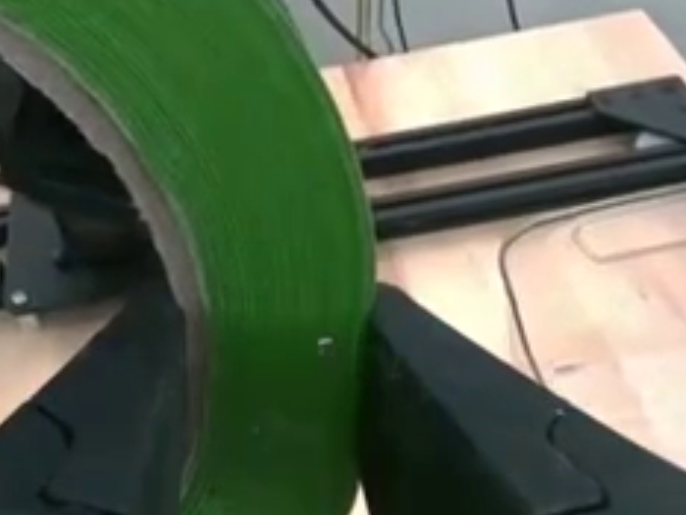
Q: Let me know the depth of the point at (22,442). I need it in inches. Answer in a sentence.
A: Looking through the camera, the point at (22,442) is about 2.6 inches away.
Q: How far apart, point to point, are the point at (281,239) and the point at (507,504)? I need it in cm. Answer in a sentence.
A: The actual distance between the point at (281,239) and the point at (507,504) is close to 3.8 centimetres.
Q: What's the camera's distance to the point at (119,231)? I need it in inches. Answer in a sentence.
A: Seen from the camera, the point at (119,231) lies at a depth of 22.1 inches.
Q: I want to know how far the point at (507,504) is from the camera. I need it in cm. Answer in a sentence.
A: Measured from the camera, the point at (507,504) is 6.8 centimetres away.
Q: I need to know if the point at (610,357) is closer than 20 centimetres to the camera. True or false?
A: false
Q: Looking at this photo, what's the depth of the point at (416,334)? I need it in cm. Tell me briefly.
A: The depth of the point at (416,334) is 9.3 centimetres.
